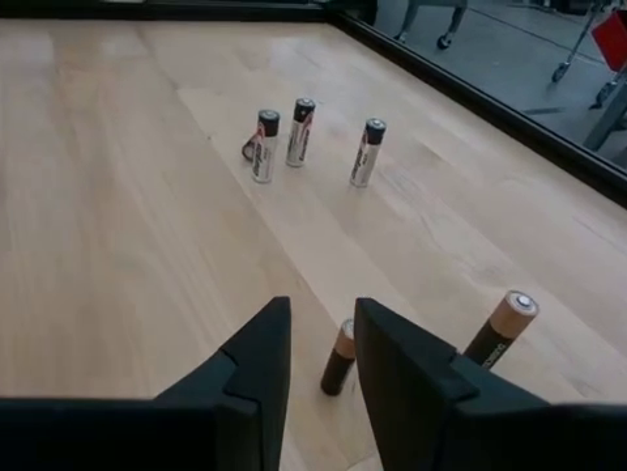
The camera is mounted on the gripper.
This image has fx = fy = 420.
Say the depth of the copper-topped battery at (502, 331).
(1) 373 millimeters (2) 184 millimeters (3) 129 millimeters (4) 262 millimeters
2
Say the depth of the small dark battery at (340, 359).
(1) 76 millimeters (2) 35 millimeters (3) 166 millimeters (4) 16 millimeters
3
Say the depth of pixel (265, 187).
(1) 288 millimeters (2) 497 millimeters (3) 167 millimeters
1
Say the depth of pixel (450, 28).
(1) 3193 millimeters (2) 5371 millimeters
1
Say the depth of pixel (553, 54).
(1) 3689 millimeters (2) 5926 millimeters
1
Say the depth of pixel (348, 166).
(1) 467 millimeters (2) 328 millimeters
2
